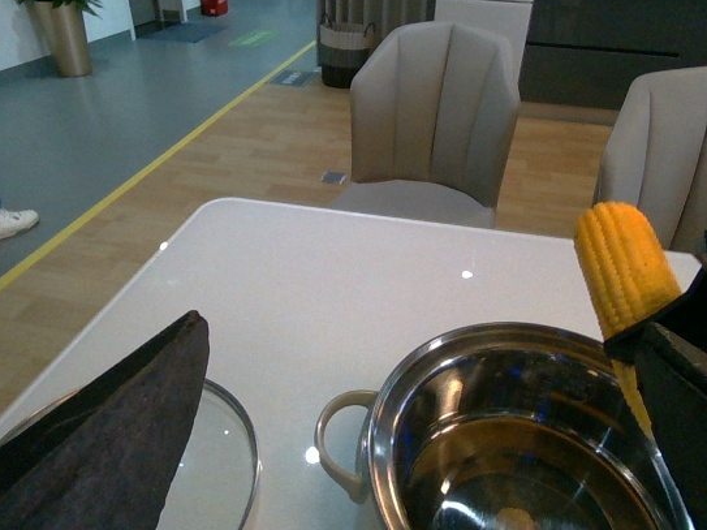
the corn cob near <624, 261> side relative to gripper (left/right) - Right.
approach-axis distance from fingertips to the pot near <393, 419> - 6in.
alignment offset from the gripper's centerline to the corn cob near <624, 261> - Right by 5in, then down by 3in.
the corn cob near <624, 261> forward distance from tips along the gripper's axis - 6in.
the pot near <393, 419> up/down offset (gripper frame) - Down by 9in.
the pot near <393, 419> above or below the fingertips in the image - Below.
